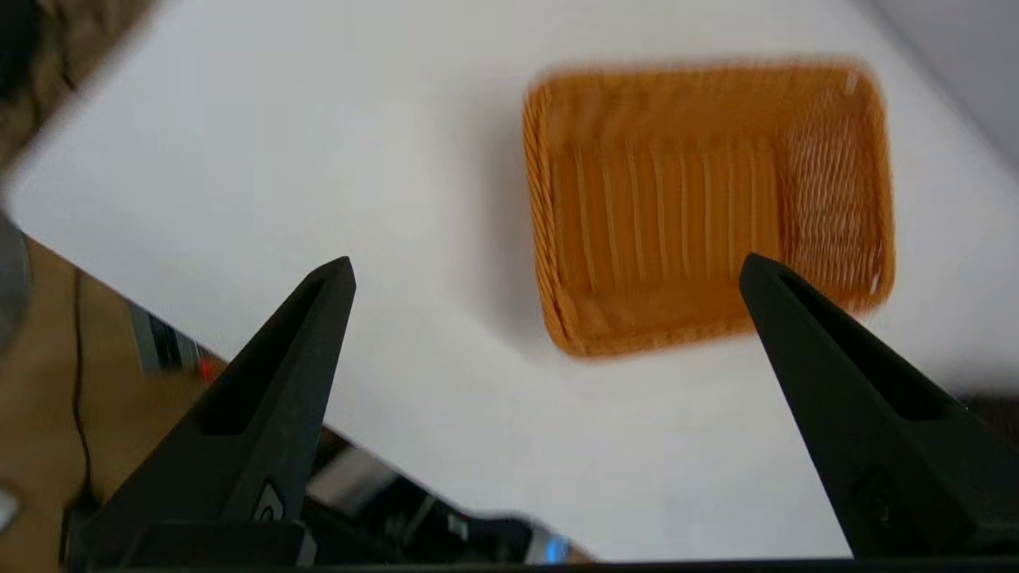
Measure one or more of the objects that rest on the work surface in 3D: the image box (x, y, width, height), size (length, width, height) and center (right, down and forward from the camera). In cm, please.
1. brown plastic basket: [524, 62, 371, 295]; [29.4, 19.0, 8.9]; [14.8, -6.3, 40.9] cm

